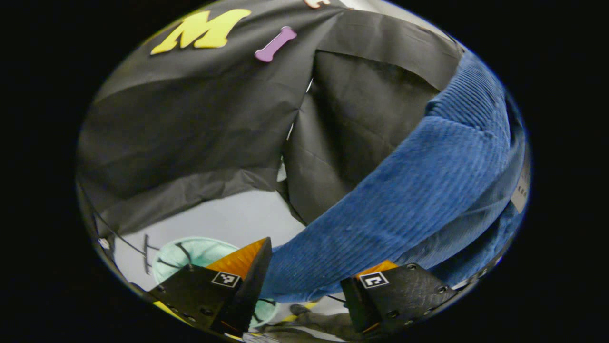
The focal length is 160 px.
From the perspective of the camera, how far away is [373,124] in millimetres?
621

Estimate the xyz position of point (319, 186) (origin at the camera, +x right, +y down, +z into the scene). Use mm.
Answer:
(98, 86, 931)

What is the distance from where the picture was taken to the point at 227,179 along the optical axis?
39.28 inches

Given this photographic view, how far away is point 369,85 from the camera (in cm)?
55.5

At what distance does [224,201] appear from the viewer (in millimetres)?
1000

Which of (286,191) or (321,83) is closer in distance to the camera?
(321,83)

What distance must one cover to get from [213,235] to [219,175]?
463mm

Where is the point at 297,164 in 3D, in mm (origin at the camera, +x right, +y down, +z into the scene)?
(-38, -78, 975)

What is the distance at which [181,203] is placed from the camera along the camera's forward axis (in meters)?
0.762

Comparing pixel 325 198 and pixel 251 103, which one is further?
pixel 325 198

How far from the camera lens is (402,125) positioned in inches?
20.81

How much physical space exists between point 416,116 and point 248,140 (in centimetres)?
89.0

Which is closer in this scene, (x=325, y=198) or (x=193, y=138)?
(x=193, y=138)

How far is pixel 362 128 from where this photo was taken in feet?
2.184

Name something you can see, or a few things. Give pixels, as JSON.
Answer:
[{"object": "hamper", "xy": [190, 255]}, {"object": "garment", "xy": [418, 190]}]

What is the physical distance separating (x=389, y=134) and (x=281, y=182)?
91.5 centimetres

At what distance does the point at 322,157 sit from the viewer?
2.831 feet

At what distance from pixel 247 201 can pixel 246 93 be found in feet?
2.770
